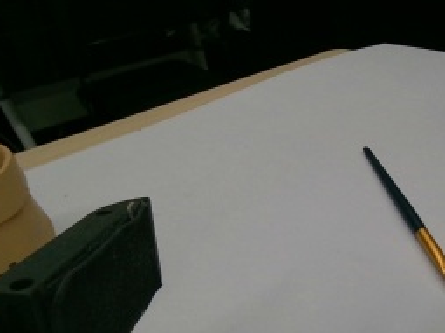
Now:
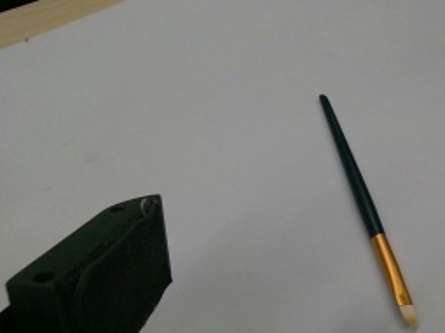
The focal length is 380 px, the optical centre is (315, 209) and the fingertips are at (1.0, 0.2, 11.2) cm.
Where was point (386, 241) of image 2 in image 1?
[428, 233]
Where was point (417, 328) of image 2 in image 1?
out of view
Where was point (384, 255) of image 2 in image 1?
[428, 242]
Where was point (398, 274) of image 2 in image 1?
[441, 253]
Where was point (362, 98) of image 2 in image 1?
[398, 148]
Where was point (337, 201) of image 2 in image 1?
[384, 212]
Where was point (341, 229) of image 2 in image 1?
[388, 229]
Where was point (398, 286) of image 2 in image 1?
[442, 261]
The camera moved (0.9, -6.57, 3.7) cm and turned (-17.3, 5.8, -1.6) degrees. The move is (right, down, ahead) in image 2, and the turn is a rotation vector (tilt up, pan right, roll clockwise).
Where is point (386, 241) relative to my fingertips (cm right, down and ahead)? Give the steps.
Match in image 1: (428, 233)
Lens distortion: small
Without the rotation = (428, 233) rotated by (17.3, -5.8, 1.6) degrees = (390, 120)
Shift in y = 120 - 241 = -121 px
Pixels from centre = 120 - 209 = -89 px
Depth = (focal length × move down - pixels from centre × move ahead) / shift = (380 × (-6.57) - (-89) × 3.7) / (-121) = (-2496.6 - (-329.3)) / (-121) = -2167.3 / (-121) = 17.9 cm
Right of the camera = (x - centre x) × depth / focal length = (386 - 315) × 17.9 / 380 = 3.3 cm
Down from the camera = (y - centre y) × depth / focal length = (241 - 209) × 17.9 / 380 = 1.5 cm
Offset = (right, down, depth) - fingertips = (3.3, 1.5, 17.9) - (1.0, 0.2, 11.2) = (2.3, 1.3, 6.7) cm
Between the fingers? no
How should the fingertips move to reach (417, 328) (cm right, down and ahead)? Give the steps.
Match in image 1: out of view, so can't triangulate
Estimated depth ≈ 16.1 cm
Right of the camera = (x - centre x) × depth / focal length = (417 - 315) × 16.1 / 380 = 4.3 cm
Down from the camera = (y - centre y) × depth / focal length = (328 - 209) × 16.1 / 380 = 5.0 cm
Offset = (right, down, depth) - fingertips = (4.3, 5.0, 16.1) - (1.0, 0.2, 11.2) = (3.3, 4.8, 4.9) cm
Between the fingers? no
